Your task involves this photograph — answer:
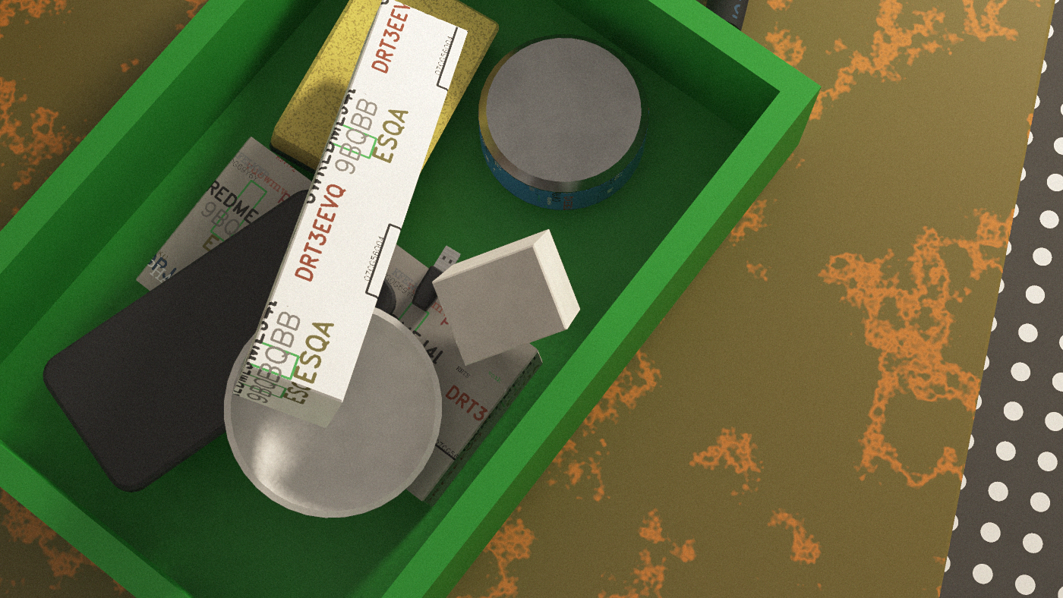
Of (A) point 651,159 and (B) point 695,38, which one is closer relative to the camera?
(B) point 695,38

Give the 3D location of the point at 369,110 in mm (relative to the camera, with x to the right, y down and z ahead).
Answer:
(-74, -86, 791)

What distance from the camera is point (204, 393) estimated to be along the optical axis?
0.801 m

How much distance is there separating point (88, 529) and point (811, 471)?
1.124 ft

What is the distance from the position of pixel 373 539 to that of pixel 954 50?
0.394 metres

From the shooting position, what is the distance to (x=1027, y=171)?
1.745 m

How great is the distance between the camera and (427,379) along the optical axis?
79.6cm

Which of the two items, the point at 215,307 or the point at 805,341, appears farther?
the point at 805,341

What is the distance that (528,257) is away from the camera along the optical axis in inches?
29.80

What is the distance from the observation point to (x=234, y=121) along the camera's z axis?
898mm

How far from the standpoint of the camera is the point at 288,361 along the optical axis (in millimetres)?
728

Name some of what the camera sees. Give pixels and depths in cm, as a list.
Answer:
- phone (174, 355): 80.6 cm
- bowl (358, 438): 80.7 cm

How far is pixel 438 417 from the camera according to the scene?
0.794 meters

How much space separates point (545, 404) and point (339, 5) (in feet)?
0.872

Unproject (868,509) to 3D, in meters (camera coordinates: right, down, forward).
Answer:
(0.163, 0.102, 0.843)

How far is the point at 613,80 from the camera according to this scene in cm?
86.6

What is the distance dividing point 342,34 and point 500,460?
0.772 feet
